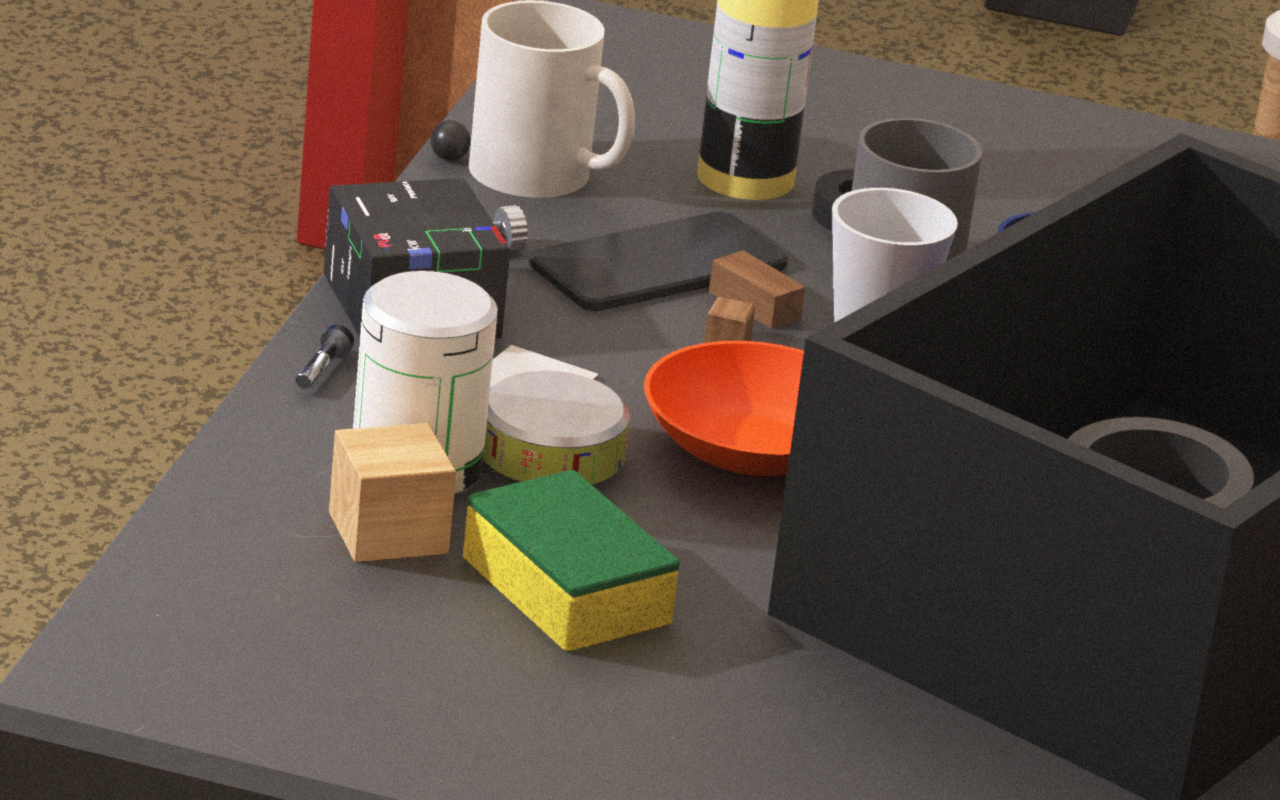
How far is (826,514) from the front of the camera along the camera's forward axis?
2194 millimetres

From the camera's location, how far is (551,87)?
2.623 metres

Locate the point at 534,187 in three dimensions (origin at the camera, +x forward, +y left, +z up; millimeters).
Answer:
(2656, 68, 136)

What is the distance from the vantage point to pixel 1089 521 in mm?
2086

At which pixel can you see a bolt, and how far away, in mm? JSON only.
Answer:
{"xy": [329, 350], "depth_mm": 2425}

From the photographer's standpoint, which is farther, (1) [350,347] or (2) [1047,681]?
(1) [350,347]

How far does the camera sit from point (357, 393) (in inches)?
90.79

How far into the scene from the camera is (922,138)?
8.596 feet

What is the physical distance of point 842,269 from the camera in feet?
8.211

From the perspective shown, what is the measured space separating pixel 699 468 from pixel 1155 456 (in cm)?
28.3

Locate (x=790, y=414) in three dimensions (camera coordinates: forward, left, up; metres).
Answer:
(2.429, -0.088, -0.008)

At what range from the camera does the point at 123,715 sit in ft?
6.875

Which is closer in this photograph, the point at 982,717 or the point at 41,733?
the point at 41,733

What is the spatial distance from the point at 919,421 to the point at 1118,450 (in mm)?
146

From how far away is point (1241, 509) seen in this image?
6.726 ft

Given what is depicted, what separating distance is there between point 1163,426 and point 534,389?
36.8 cm

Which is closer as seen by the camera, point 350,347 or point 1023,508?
point 1023,508

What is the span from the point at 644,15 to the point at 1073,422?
24.65 inches

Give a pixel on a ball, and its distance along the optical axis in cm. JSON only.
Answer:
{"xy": [450, 140], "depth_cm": 267.7}
